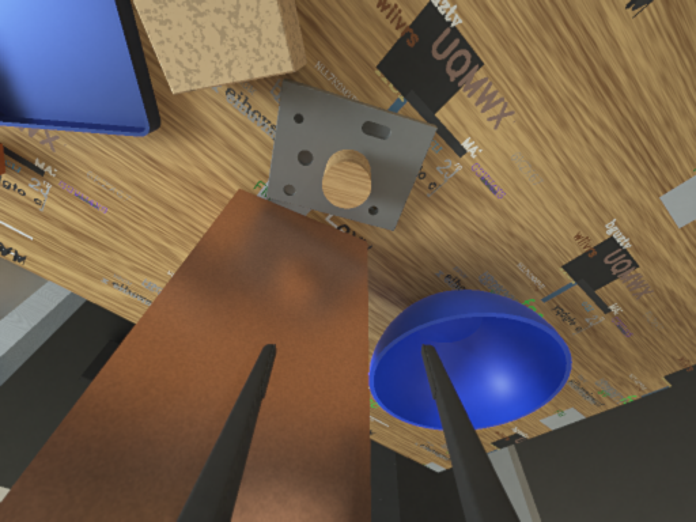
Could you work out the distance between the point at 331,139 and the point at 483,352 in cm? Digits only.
24.7

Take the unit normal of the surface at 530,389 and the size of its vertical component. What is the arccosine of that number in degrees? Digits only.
76

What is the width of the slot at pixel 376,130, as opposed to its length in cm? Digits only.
0.9

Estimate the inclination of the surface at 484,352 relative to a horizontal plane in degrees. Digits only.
44

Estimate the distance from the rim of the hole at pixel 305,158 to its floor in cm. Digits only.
0.5

